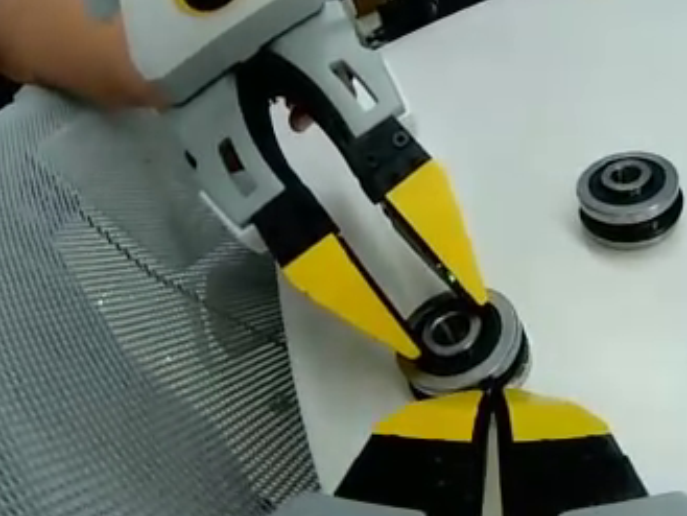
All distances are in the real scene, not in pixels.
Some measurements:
The distance of the point at (541, 15) from the point at (658, 389) is about 18 inches.
The camera's distance to the point at (650, 251) comes out to 5 inches.
Relative to the camera, the point at (640, 262) sits at a depth of 5 inches.
distance from the point at (274, 197) to the point at (535, 270) is roughly 4 inches
The point at (658, 389) sits 4 inches from the camera.
Going straight from the point at (617, 30) to the point at (640, 262) covers 11 inches.
